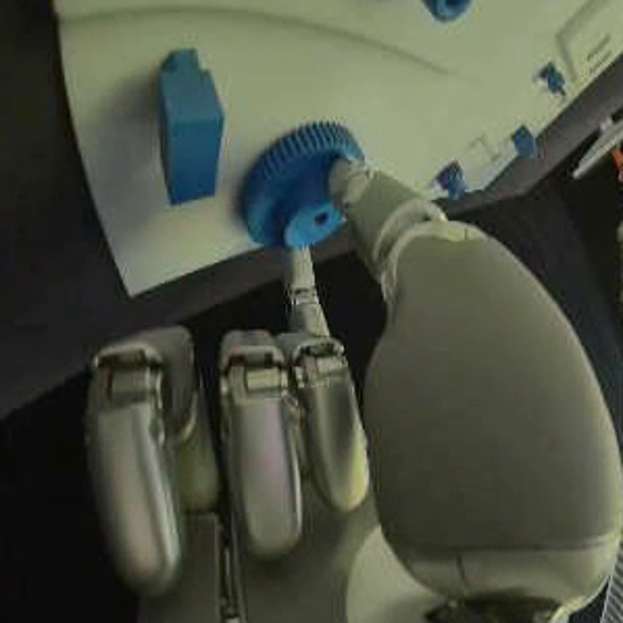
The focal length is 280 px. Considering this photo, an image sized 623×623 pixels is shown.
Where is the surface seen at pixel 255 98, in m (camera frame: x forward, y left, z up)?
(0.080, 0.020, 0.053)

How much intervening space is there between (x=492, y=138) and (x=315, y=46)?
0.20 metres

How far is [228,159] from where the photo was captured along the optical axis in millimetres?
96

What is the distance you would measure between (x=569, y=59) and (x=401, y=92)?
0.489ft

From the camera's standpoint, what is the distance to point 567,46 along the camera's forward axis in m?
0.09

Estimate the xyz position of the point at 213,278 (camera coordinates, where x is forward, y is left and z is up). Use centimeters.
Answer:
(18.1, 6.4, 1.7)

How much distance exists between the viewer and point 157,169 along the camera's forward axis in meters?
0.08

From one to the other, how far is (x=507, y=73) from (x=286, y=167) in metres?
0.14

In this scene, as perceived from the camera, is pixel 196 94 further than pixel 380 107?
No

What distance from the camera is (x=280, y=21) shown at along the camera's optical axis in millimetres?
60

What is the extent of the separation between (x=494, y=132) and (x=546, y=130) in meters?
0.15

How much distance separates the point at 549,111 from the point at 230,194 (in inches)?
12.05

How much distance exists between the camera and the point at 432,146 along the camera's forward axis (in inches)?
6.37

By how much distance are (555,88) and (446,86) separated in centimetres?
10.7

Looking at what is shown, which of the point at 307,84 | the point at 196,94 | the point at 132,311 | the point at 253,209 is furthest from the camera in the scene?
the point at 132,311

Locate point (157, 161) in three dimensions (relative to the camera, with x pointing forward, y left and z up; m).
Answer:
(0.081, 0.052, 0.038)

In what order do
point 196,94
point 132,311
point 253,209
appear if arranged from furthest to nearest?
1. point 132,311
2. point 253,209
3. point 196,94

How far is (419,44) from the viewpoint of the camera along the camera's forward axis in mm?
75

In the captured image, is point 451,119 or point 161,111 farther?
point 451,119

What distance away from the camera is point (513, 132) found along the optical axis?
0.20 meters

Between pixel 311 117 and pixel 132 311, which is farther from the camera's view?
pixel 132 311

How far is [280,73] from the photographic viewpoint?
0.248ft

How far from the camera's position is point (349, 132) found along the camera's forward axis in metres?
0.11
